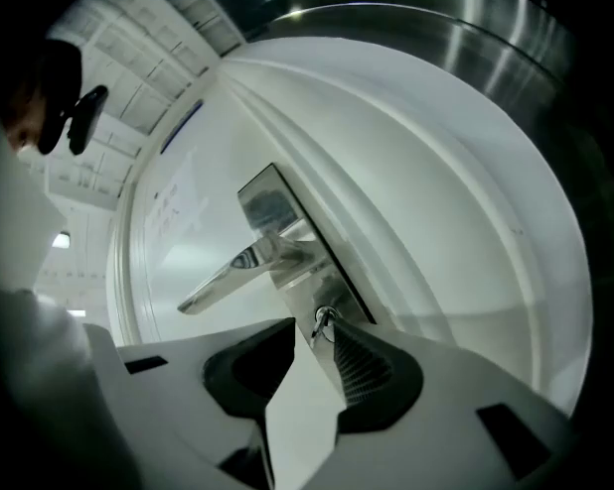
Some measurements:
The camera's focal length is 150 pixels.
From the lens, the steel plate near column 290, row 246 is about 12.6 cm away.
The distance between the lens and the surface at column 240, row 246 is 19.2 cm.
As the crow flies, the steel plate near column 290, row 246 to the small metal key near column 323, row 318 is 7.4 cm.
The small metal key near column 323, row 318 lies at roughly 13.1 cm from the camera.
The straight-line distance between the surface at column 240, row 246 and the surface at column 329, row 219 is 12.2 cm.
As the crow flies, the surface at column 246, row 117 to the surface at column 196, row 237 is 25.5 cm.
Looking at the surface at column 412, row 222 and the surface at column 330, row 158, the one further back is the surface at column 330, row 158.
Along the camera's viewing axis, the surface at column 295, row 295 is 14.9 cm out.
